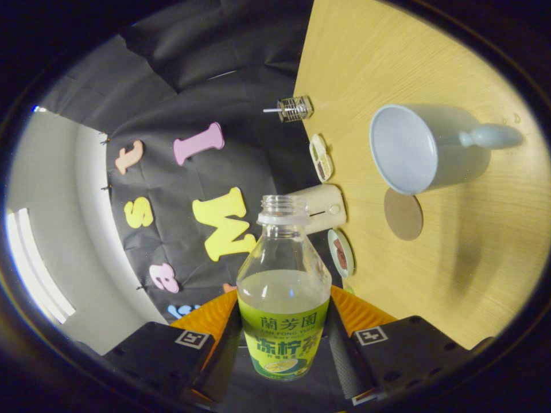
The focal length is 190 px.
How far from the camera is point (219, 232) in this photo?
2.881 ft

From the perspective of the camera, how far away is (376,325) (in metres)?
0.071

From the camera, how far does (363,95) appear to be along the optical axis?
258mm

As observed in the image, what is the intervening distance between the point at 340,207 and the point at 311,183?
269mm

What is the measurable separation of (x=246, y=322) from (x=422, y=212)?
0.935 ft

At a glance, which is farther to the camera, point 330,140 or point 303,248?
point 330,140

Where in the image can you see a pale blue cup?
(411, 149)

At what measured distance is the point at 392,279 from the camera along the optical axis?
0.343 meters

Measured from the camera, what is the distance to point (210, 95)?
73.4cm

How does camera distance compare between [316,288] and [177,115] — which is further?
[177,115]

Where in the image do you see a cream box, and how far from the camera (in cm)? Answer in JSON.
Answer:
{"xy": [325, 208], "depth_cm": 52.2}

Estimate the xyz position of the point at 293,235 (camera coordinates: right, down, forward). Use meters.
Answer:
(0.011, 0.020, 0.111)

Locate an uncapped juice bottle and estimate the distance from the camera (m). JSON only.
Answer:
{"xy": [283, 287], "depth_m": 0.096}

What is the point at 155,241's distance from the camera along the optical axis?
0.930 metres

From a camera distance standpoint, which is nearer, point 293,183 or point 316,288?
point 316,288

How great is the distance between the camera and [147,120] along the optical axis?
2.564ft

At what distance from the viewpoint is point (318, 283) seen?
10.2 centimetres

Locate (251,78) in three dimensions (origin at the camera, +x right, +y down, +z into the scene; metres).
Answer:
(-0.124, -0.740, 0.701)

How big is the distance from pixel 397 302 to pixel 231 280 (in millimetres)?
836

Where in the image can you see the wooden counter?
[480, 275]

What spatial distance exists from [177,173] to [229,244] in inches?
19.47

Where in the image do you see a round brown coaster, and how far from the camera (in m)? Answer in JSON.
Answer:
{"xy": [403, 214], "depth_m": 0.272}
